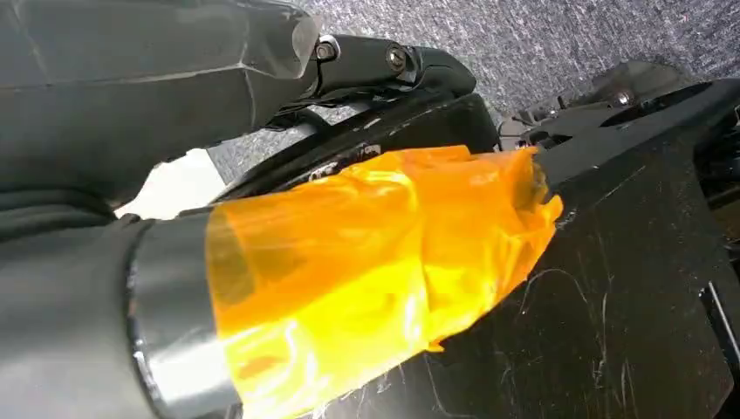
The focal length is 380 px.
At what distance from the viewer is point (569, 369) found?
4.2cm

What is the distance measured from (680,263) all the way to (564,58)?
121 mm

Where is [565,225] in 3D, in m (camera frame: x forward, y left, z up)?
(0.043, -0.021, -0.001)

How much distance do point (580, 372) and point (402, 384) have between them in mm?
21

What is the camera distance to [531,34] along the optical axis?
14.7cm

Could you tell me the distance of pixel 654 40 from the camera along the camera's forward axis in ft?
0.417

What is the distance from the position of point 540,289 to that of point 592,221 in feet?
0.035

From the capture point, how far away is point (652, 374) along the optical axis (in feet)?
0.150

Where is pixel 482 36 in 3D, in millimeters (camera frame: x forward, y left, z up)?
(156, -43, 75)

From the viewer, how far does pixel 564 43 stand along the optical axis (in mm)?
141

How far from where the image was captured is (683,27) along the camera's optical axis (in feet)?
0.402

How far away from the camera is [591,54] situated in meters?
0.138

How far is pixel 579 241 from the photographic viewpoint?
4.3 centimetres

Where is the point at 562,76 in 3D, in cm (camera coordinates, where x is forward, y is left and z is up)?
(14.6, -7.1, 5.5)

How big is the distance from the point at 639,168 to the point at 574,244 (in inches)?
0.57

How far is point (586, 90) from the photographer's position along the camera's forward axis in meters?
0.142
